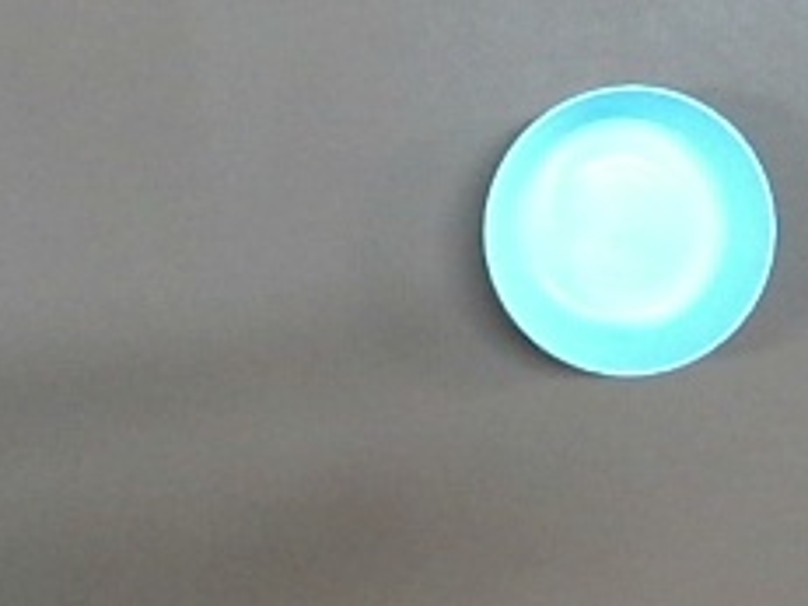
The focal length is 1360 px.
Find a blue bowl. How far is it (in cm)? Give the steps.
Pixel: (627, 211)
Edge pixels: (500, 296), (760, 166)
Apparent size = √((760 − 500)² + (296 − 166)²) = 291 px
True size ≈ 12.1 cm
Depth = focal length × true size / apparent size = 1360 × 12.1 / 291 = 56.5 cm
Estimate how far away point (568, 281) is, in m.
0.59
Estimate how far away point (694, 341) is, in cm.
57.2
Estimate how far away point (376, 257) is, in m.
0.60
